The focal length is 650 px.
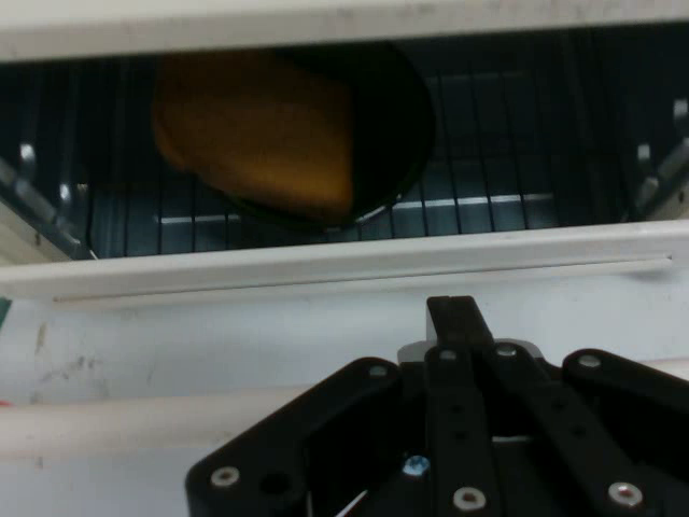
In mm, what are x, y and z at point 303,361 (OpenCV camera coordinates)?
(-32, 78, 490)

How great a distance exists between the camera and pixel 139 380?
48.7 centimetres

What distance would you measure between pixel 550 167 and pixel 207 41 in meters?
0.374

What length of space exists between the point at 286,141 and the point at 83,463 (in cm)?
27.1

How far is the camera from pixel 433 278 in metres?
0.500

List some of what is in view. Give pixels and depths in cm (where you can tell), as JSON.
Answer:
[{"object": "dark round plate", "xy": [404, 119], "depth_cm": 43.9}, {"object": "brown loaf", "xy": [258, 129], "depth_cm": 41.6}, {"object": "wire rack", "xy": [517, 139]}, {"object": "pale handle", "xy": [108, 432]}]

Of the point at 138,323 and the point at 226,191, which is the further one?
the point at 138,323

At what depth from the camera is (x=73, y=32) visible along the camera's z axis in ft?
0.658

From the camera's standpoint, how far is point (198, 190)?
0.515m

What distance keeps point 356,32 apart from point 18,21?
0.336ft

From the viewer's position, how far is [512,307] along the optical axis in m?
0.501

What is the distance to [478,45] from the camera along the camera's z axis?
0.565 metres

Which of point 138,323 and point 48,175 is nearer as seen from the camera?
point 48,175

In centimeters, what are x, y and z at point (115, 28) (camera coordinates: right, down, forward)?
(-7.0, -7.0, 20.0)

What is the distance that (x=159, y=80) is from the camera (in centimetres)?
39.3

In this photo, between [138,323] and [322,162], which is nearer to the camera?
[322,162]

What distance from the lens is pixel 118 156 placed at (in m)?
0.515

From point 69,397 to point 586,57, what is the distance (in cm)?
48.7
